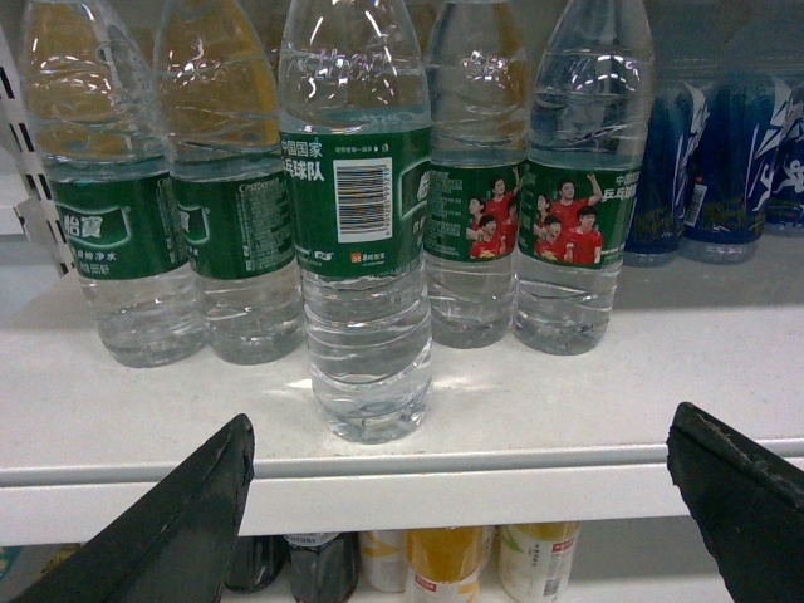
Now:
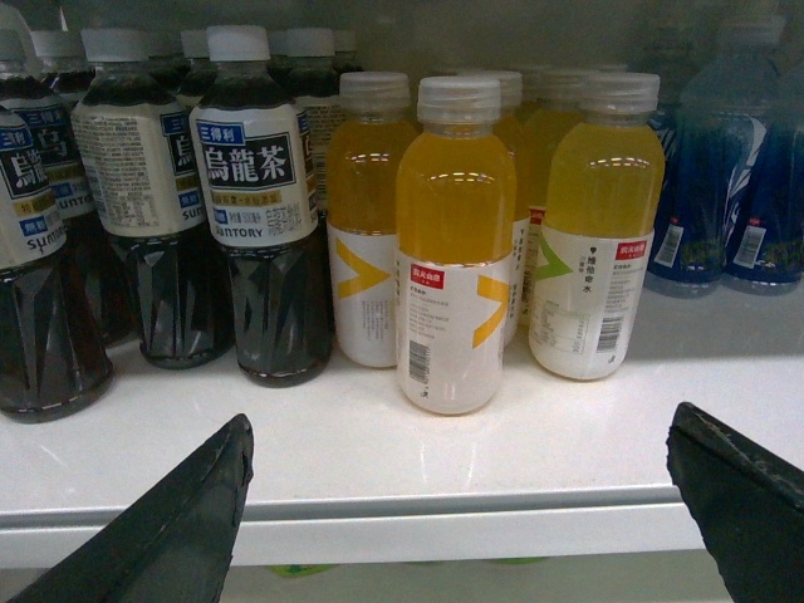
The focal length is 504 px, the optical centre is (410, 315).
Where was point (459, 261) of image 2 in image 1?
[445, 578]
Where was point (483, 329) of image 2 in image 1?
out of view
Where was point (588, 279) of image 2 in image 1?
[534, 560]
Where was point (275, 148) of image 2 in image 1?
hidden
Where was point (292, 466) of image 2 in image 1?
out of view
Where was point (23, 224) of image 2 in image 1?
hidden
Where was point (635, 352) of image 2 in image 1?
[576, 572]
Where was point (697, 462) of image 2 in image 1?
on the gripper
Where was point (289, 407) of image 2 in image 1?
out of view
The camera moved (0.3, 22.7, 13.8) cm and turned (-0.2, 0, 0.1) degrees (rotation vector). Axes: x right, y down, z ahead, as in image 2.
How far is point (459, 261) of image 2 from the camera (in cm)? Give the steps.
Match in image 1: (445, 578)
Lens distortion: small
With the camera's turn undone = (445, 578) rotated by (0.2, 0, -0.1) degrees = (445, 576)
Parallax in y = 576 - 261 = 315 px
Pixels from centre = 576 - 315 = 261 px
Depth = (focal length * move down - pixels from centre * move ahead) / parallax = (504 * 22.7 - 261 * 13.8) / 315 = (11440.8 - 3601.8) / 315 = 7839 / 315 = 24.9 cm
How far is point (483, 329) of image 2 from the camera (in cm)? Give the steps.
Match in image 1: out of view, so can't triangulate
Depth: about 26.7 cm
